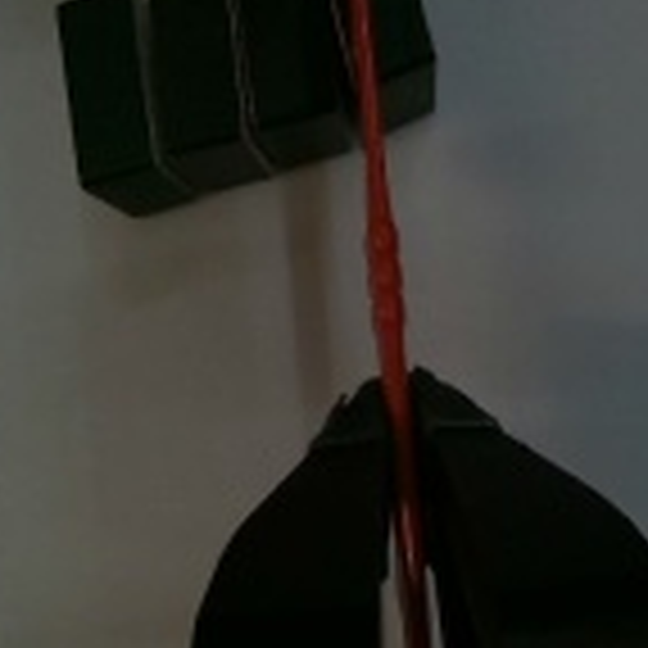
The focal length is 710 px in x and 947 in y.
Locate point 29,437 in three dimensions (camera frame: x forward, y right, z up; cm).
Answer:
(20.2, -8.2, -2.4)

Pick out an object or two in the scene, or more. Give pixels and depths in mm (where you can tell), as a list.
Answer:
- blade (364, 70)
- sushi roll (246, 61): 158 mm

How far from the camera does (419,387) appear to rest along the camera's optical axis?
0.416 feet

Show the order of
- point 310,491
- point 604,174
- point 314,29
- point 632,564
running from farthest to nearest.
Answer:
point 604,174, point 314,29, point 310,491, point 632,564

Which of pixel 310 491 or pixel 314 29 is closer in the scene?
pixel 310 491

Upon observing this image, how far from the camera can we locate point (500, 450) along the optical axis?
0.337 ft

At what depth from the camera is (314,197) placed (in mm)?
194

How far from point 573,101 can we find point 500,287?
0.042m

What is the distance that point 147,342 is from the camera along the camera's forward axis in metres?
0.199

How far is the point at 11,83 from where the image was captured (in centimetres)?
20.8

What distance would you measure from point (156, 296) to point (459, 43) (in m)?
0.098

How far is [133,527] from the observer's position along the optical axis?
0.197 m

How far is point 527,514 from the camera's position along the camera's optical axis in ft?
0.283

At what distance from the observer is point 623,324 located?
0.594ft

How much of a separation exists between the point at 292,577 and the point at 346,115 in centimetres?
10.3

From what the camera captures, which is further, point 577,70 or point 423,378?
point 577,70

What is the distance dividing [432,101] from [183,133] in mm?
64

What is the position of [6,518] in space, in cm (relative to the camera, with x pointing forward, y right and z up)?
(20.2, -8.8, -4.1)
